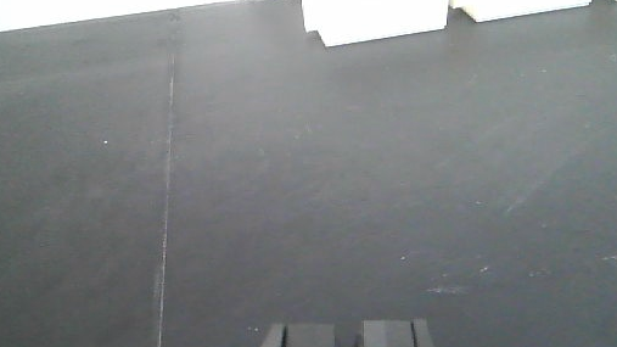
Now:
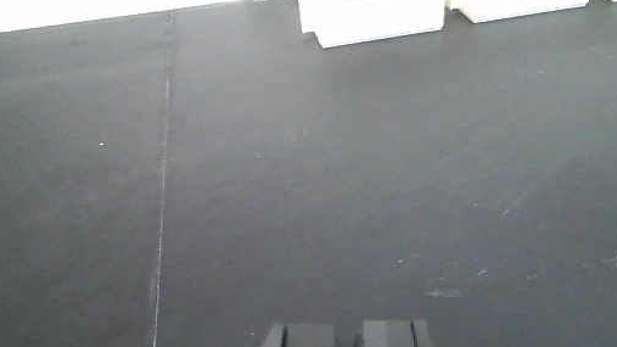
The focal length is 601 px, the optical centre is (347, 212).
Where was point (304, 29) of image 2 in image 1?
[308, 28]
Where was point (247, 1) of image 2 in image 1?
[251, 0]
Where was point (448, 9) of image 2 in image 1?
[451, 8]
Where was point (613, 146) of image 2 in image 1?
[616, 145]
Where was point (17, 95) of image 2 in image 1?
[22, 93]
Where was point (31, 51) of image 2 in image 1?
[35, 49]
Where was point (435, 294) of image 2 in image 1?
[438, 290]
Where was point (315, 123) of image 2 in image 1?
[319, 121]
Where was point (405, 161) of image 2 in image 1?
[409, 159]
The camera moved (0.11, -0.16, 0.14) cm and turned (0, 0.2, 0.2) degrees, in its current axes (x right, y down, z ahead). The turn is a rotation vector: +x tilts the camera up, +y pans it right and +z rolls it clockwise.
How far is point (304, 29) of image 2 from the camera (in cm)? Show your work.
In image 1: (308, 28)
Lens distortion: small
With the camera's turn undone = (308, 28) rotated by (0, -0.2, -0.2) degrees = (305, 28)
Parallax in x = 305 − 304 = 1 px, too small to triangulate
Depth by eye ≈ 63.9 cm
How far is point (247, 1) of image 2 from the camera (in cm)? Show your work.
In image 1: (251, 0)
Lens distortion: small
With the camera's turn undone = (251, 0) rotated by (0, -0.2, -0.2) degrees = (248, 0)
Parallax in x = 248 − 247 = 1 px, too small to triangulate
Depth by eye ≈ 74.1 cm
